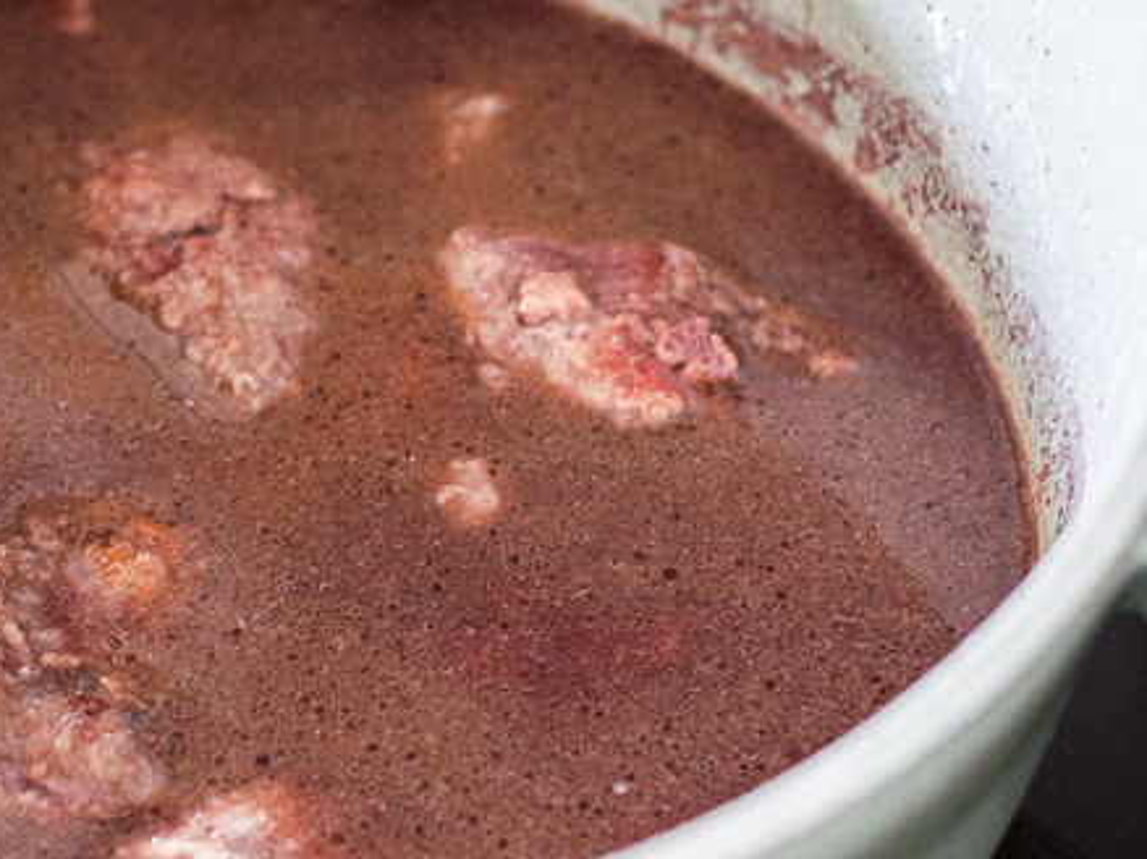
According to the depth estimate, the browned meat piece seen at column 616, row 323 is 406mm from the camera.
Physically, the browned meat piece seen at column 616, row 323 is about 52mm in length.
